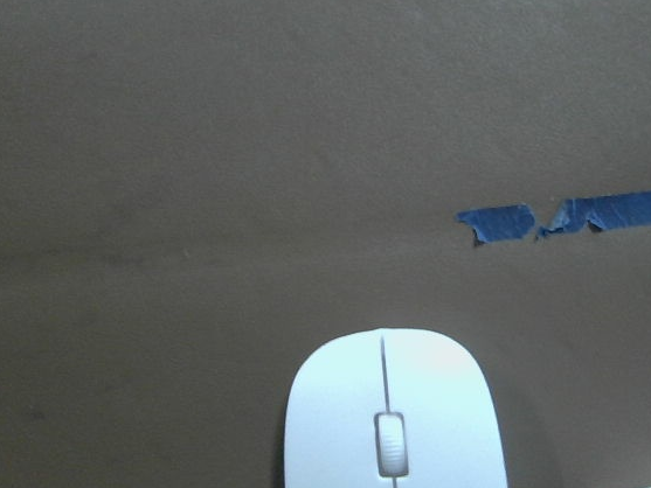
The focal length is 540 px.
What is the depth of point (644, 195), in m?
0.158
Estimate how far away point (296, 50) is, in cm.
16.3
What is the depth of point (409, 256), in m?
0.160
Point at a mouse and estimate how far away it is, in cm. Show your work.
Pixel: (392, 417)
Opposite edges: (286, 413), (494, 413)
Size in the image = 494 - 286 = 208 px
True size ≈ 5.7 cm
Distance = focal length × true size / size in the image = 540 × 5.7 / 208 = 14.8 cm
